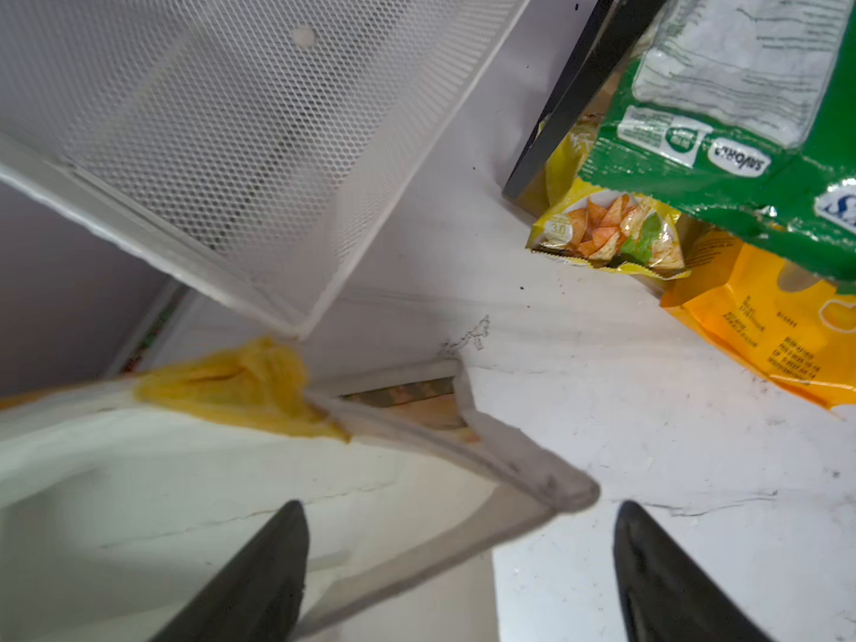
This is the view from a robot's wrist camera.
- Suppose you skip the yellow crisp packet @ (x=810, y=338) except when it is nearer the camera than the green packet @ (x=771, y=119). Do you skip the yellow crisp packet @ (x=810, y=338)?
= yes
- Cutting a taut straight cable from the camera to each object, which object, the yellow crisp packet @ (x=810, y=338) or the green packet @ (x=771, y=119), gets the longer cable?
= the yellow crisp packet
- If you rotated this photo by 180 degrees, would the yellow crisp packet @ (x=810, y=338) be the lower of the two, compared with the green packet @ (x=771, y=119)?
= no
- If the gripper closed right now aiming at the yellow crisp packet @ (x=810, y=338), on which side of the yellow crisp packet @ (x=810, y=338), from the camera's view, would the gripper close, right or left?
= left
